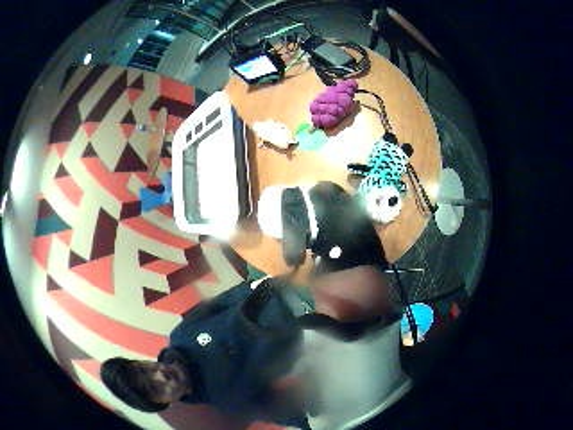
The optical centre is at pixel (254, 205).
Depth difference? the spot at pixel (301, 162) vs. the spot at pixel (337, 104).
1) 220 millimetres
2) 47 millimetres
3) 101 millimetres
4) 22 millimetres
3
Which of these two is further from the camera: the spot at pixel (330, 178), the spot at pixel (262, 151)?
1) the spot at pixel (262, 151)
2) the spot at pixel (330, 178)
1
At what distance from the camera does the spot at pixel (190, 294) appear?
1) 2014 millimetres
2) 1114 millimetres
2
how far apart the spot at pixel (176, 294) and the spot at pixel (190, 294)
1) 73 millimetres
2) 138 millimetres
2
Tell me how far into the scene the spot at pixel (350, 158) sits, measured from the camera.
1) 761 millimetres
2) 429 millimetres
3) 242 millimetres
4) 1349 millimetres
3
